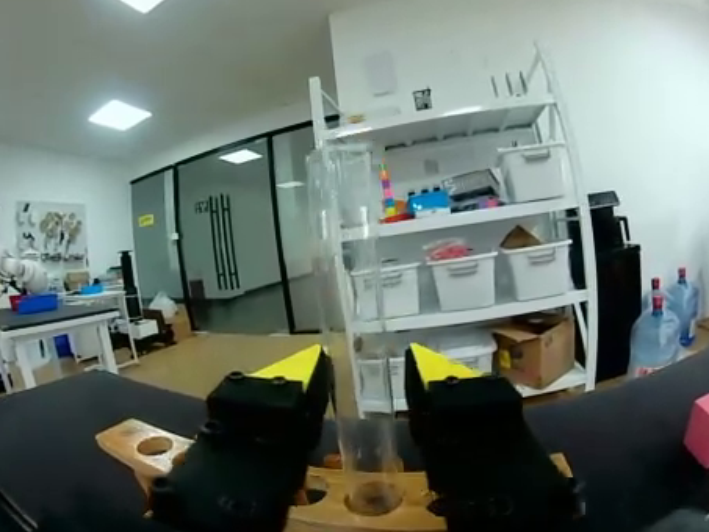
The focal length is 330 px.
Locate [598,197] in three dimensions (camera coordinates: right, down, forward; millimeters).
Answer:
(1338, -338, 1431)

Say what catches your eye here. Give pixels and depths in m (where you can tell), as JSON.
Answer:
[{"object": "tube", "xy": [351, 263]}, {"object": "rack", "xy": [132, 446], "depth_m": 0.133}]

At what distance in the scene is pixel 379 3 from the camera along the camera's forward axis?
171.5 cm

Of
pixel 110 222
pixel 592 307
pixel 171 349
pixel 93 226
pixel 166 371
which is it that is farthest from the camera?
pixel 110 222

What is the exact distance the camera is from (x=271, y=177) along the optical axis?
138.05 inches

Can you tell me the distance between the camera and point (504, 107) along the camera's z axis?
1.243m

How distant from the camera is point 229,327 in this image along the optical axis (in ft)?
12.809

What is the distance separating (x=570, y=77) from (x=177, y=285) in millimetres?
4834

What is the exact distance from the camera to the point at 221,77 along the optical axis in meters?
2.634

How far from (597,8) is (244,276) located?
427.6cm

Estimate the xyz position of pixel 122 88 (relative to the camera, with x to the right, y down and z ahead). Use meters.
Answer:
(-2.347, -1.645, 2.320)

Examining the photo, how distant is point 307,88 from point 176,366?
10.145 ft

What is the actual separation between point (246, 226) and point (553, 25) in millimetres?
3561

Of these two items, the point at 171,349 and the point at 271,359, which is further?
the point at 171,349

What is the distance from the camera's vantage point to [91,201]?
144.95 inches

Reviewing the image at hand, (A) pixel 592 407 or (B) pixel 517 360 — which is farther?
(B) pixel 517 360

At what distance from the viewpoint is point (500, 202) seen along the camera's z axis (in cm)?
132.6

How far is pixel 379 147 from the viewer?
1.806 metres
